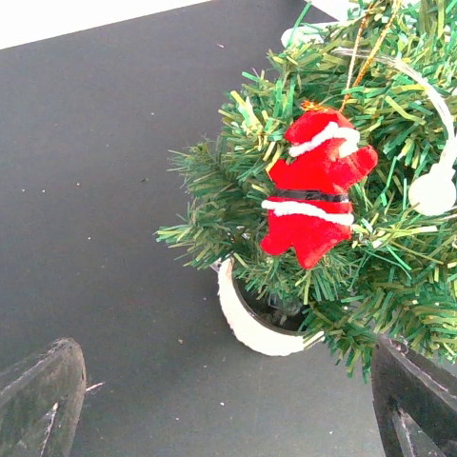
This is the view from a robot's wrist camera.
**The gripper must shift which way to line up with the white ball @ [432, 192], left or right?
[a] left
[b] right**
[b] right

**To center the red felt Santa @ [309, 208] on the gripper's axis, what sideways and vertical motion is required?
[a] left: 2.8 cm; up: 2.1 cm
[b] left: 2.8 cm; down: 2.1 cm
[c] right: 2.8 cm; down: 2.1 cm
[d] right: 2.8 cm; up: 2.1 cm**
[d] right: 2.8 cm; up: 2.1 cm

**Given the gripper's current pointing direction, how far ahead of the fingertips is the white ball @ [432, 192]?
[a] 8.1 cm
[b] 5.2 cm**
[b] 5.2 cm

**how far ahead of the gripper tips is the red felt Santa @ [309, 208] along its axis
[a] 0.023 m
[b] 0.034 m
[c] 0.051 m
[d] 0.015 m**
[c] 0.051 m

